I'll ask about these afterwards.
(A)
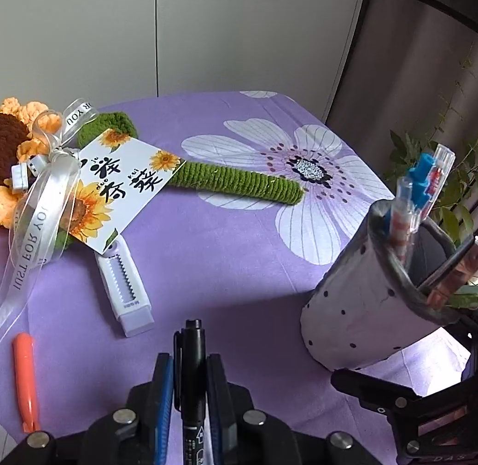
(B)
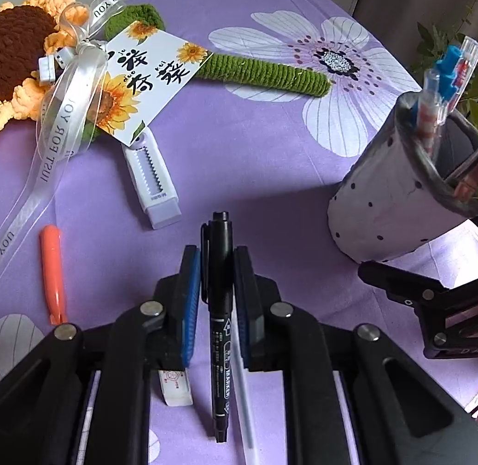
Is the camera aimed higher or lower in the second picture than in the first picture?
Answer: Lower.
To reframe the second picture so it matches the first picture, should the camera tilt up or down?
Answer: Up.
